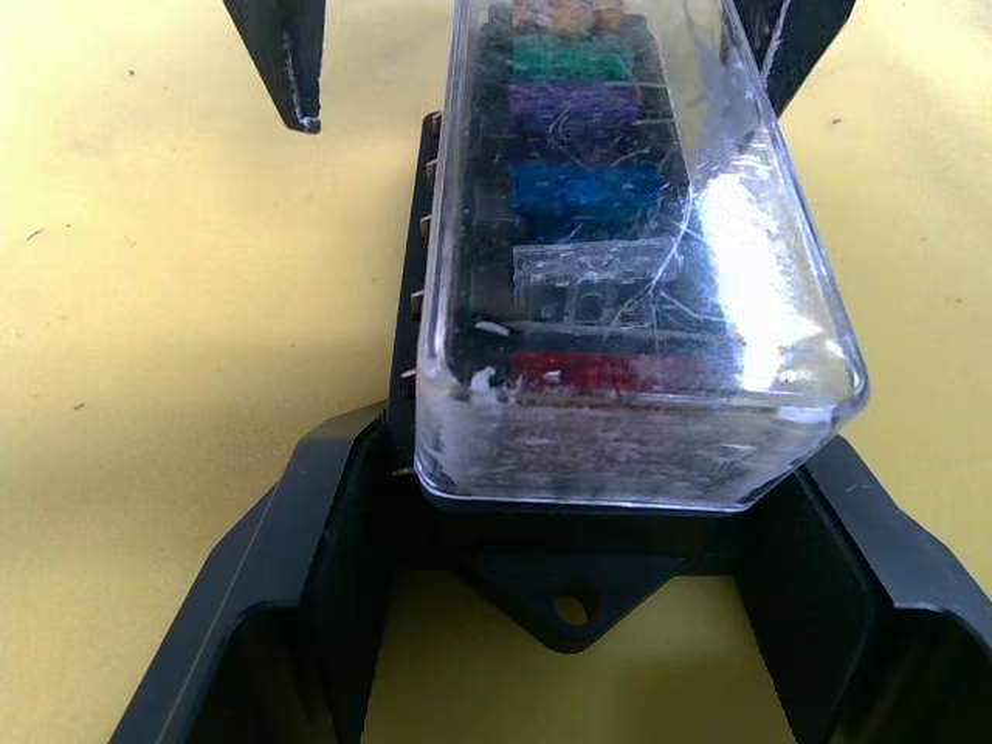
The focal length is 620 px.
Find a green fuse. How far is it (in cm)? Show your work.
Position in the image: (543, 58)
Edges: (513, 57), (633, 57)
Span in the image = 633 − 513 = 120 px
Real span ≈ 1.7 cm
Depth = focal length × real span / span in the image = 620 × 1.7 / 120 = 8.8 cm
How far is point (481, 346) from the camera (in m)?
0.06
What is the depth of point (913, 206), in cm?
13.1
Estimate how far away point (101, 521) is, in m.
0.09
